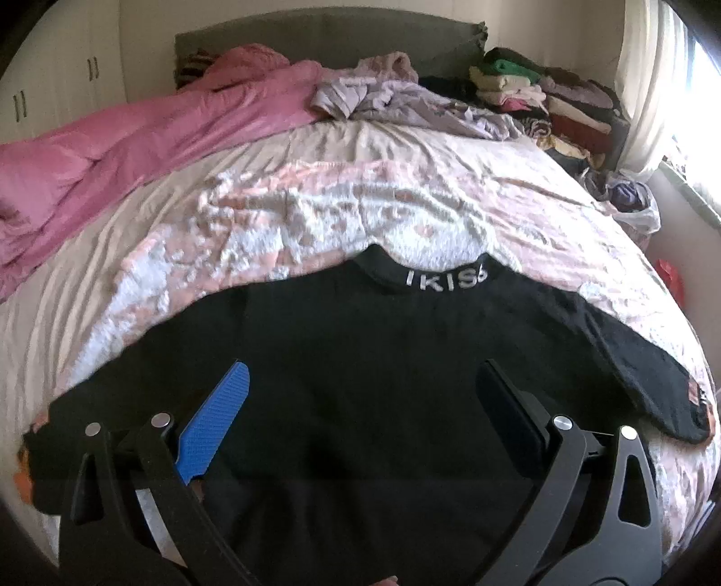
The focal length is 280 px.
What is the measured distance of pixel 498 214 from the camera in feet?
1.262

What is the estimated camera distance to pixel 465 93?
128.5cm

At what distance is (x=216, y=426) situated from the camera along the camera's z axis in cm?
7.5

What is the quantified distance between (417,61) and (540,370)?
1813mm

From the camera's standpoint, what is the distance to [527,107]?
104.9 cm

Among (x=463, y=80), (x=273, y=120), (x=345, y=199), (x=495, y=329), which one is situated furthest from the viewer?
(x=463, y=80)

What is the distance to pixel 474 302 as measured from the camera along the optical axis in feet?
0.810

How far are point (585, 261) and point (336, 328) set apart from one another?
389 mm

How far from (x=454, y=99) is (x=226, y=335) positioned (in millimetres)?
1675

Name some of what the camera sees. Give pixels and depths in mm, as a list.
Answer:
- black sweater (361,361): 203 mm
- bed (316,217): 342 mm

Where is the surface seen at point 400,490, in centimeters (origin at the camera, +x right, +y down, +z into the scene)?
(2.5, 12.8, 13.9)

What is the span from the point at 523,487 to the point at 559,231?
0.406 metres

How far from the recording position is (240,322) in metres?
0.210

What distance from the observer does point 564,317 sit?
23.4 centimetres

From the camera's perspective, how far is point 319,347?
20.7 centimetres

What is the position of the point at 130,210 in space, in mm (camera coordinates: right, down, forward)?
(-461, -154, 400)

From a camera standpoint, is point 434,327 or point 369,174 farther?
point 369,174

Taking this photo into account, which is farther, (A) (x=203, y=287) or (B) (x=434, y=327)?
(A) (x=203, y=287)
